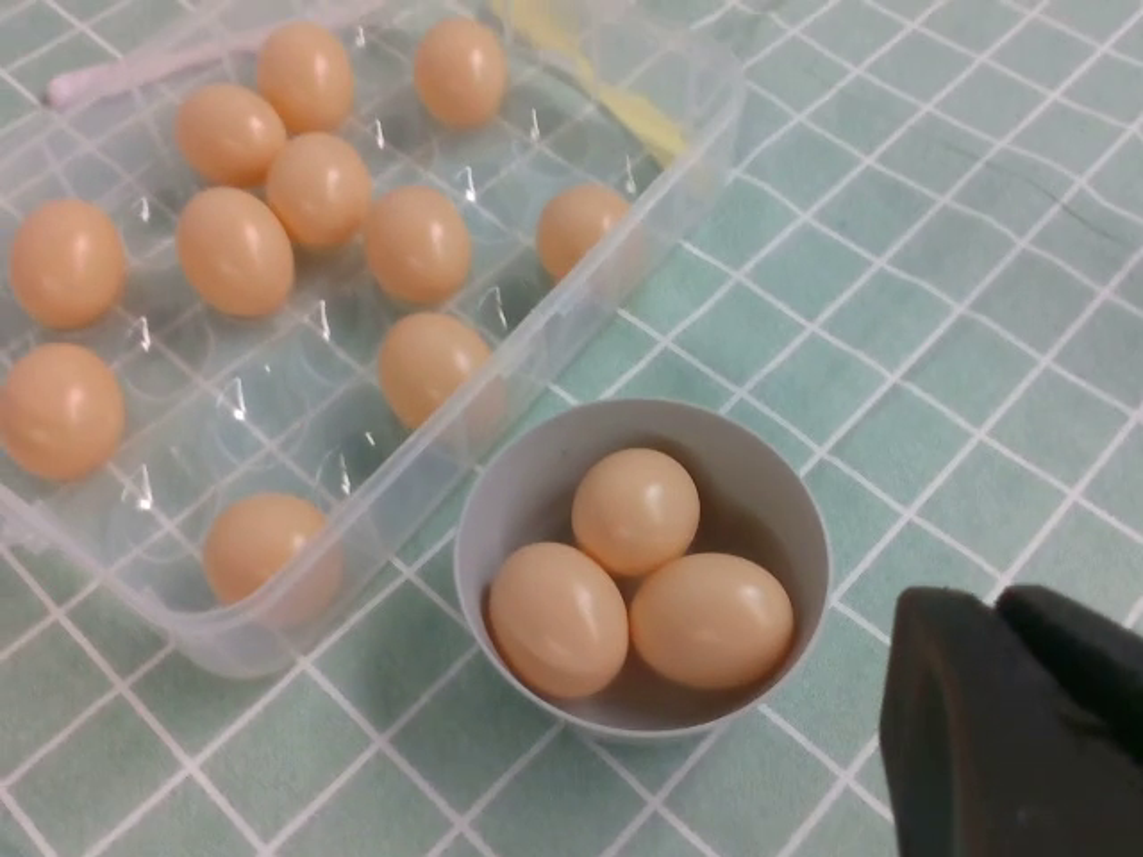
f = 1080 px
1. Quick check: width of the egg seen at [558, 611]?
A gripper closing on the egg seen at [558, 611] needs an opening of about 1.7 in.
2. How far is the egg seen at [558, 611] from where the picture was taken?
The distance between the lens and the egg seen at [558, 611] is 13.1 in.
